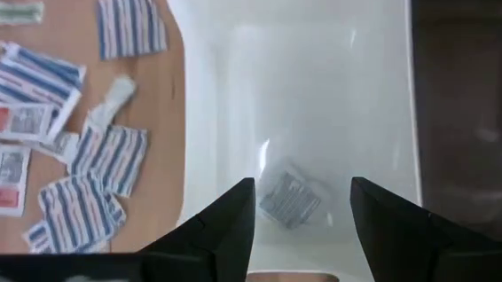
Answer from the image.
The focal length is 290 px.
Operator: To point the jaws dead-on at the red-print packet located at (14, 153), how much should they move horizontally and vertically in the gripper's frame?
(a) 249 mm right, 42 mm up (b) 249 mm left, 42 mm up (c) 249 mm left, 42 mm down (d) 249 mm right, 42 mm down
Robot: c
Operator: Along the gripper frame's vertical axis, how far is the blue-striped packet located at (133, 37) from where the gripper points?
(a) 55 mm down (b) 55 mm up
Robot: b
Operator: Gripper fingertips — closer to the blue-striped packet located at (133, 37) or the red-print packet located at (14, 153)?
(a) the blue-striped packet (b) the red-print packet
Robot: a
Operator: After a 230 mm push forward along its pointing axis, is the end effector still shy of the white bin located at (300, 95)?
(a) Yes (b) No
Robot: b
